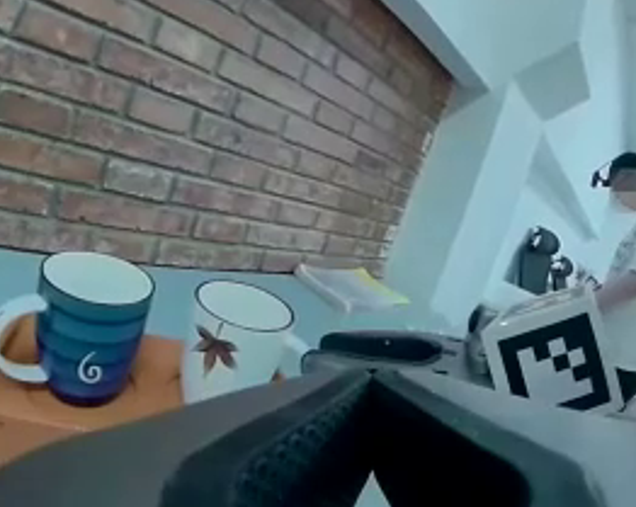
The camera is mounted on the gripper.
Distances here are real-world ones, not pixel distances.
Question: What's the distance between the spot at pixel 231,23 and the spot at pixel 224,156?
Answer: 23.8 cm

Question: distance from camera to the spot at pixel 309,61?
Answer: 67.6 cm

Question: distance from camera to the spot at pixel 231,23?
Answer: 54.6 cm

